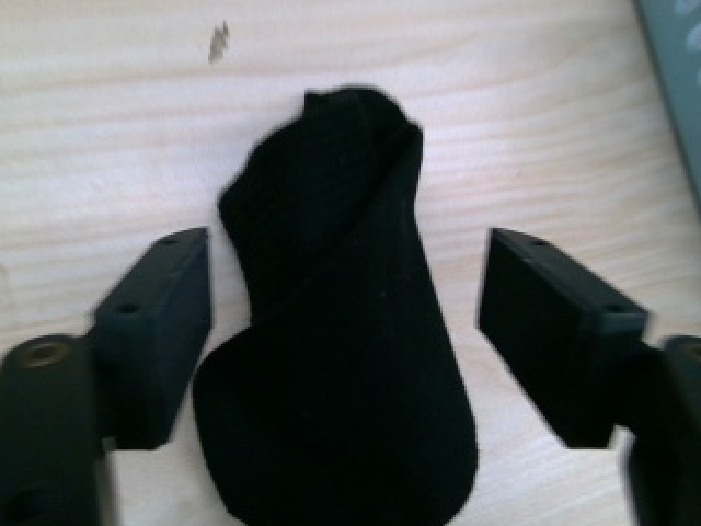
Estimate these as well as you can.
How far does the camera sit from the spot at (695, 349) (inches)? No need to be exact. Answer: 3 in
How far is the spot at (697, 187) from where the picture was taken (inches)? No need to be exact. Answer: 8 in
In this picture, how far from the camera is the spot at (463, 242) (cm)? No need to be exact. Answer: 18 cm
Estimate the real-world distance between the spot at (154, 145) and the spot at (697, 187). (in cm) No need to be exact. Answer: 21 cm
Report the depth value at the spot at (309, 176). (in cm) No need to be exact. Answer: 13 cm
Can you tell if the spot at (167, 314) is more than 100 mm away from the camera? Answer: no
